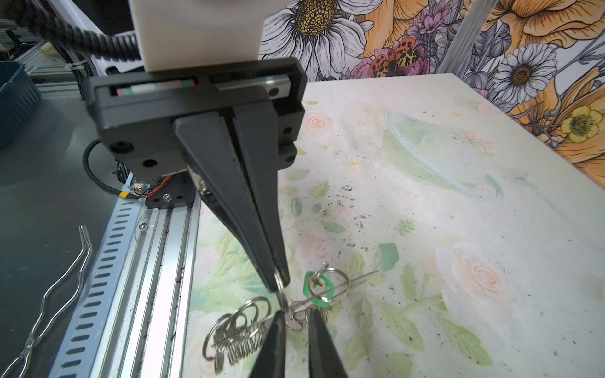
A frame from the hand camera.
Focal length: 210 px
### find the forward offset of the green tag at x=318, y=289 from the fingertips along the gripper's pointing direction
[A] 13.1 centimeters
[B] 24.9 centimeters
A

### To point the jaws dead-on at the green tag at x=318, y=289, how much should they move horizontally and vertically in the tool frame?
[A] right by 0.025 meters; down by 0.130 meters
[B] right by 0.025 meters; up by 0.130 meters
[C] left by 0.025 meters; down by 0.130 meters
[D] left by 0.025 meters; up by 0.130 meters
A

